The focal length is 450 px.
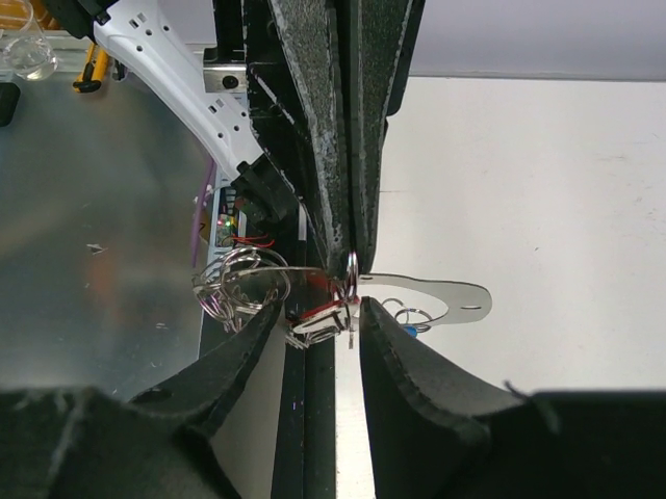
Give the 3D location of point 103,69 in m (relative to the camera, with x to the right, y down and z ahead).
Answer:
(-0.354, -0.278, 0.683)

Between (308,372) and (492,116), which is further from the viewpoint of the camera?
(492,116)

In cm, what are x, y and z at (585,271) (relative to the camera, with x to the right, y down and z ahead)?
(33.4, 3.0, 59.7)

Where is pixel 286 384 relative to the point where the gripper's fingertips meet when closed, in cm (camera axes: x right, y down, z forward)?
(-5.1, 14.1, 38.0)

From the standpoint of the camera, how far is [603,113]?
0.70m

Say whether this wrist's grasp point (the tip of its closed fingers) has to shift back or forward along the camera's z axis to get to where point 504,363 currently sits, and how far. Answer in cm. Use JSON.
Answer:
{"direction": "forward", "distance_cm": 39.8}

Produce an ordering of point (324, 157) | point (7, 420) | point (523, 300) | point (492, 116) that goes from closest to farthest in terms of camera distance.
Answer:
1. point (7, 420)
2. point (324, 157)
3. point (523, 300)
4. point (492, 116)

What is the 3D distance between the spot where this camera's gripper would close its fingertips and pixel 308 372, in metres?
0.41

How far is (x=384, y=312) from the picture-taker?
0.424ft

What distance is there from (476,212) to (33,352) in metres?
0.59

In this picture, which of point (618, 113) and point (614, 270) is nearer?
point (614, 270)

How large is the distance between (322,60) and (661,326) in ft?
2.07

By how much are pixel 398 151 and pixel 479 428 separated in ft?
2.10

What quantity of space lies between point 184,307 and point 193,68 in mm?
281

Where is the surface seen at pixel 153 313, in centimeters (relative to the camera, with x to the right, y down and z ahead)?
(-22.4, 8.0, 55.3)

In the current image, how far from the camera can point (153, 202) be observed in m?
0.61

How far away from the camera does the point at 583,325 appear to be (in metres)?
0.57

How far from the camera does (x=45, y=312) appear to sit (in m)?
0.55

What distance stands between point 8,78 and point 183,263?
1.421 feet

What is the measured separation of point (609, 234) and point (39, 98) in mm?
854

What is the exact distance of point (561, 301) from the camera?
58.0 centimetres

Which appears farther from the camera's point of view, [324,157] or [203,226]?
[203,226]

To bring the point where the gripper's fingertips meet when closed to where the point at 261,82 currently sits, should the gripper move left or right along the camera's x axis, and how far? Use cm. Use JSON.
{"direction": "left", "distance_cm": 2.1}

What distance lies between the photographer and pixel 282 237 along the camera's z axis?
1.942ft

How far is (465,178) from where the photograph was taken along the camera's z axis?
25.37 inches

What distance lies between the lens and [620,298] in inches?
22.98

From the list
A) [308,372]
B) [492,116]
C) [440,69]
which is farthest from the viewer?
[440,69]
